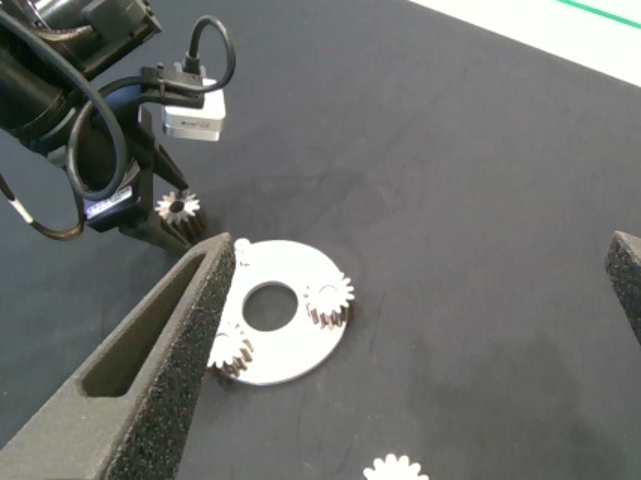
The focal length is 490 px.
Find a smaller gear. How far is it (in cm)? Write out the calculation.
Location: (230, 354)
Edge pixels: (224, 374), (240, 327)
Apparent size = √((240 - 224)² + (374 - 327)²) = 50 px
Physical size ≈ 3.9 cm
Depth = focal length · physical size / apparent size = 490 · 3.9 / 50 = 38.2 cm
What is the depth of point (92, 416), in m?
0.073
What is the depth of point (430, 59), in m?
0.625
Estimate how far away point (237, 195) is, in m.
0.506
